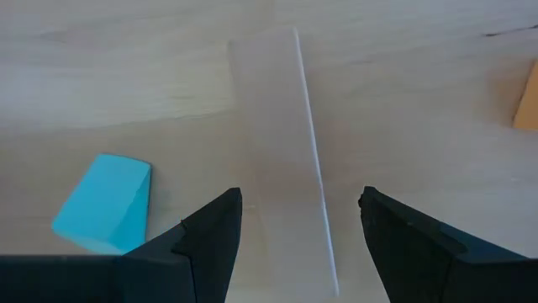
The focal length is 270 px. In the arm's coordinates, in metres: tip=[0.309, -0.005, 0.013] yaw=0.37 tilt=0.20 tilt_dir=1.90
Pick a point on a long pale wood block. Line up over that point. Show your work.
Long pale wood block: at (277, 126)
Where the gripper would land: (291, 185)
Error right in the picture ≈ -0.006 m
Error up in the picture ≈ 0.028 m
Picture right, in the arm's axes = (cos(yaw), sin(yaw)) = (cos(0.37), sin(0.37)) = (0.932, 0.362)
Picture up, in the arm's axes = (-sin(yaw), cos(yaw)) = (-0.362, 0.932)
Move = error right × picture right + error up × picture up = -0.006 × (0.932, 0.362) + 0.028 × (-0.362, 0.932) = (-0.016, 0.024) m
Goal = tip + move = (0.309, -0.005) + (-0.016, 0.024) = (0.293, 0.019) m
Distance to move = √((-0.016)² + 0.024²) = 0.029 m
Lined up already (within 0.02 m)? 0.029 ≥ 0.02, so no
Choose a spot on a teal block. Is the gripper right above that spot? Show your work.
Teal block: at (105, 202)
Where the gripper would land: (291, 185)
Error right in the picture ≈ -0.091 m
Error up in the picture ≈ -0.008 m
Picture right, in the arm's axes = (cos(yaw), sin(yaw)) = (cos(0.37), sin(0.37)) = (0.932, 0.362)
Picture up, in the arm's axes = (-sin(yaw), cos(yaw)) = (-0.362, 0.932)
Move = error right × picture right + error up × picture up = -0.091 × (0.932, 0.362) + (-0.008) × (-0.362, 0.932) = (-0.082, -0.040) m
Goal = tip + move = (0.309, -0.005) + (-0.082, -0.040) = (0.227, -0.045) m
Distance to move = √((-0.082)² + (-0.040)²) = 0.091 m
Lined up (within 0.02 m)? 0.091 ≥ 0.02, so no
